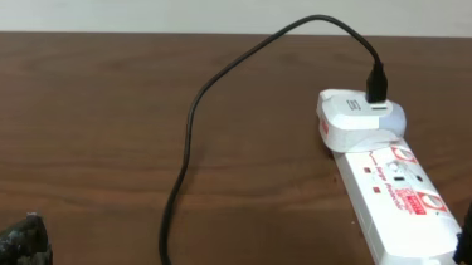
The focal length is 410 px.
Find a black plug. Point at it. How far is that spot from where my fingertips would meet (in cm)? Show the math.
Where the fingertips would meet: pixel (243, 246), depth ≈ 9.5 cm
Black plug: pixel (378, 81), depth ≈ 33.9 cm
Forward = object depth - fingertip depth = 33.9 - 9.5 = 24.4 cm
Right of the fingertips ≈ 11.1 cm
Down from the fingertips ≈ -4.8 cm
Total distance = sqrt(forward^2 + right^2 + down^2) = sqrt(24.4^2 + 11.1^2 + (-4.8)^2) = 27.2 cm
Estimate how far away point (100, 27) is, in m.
0.607
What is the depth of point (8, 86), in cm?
47.2
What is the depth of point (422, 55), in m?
0.573
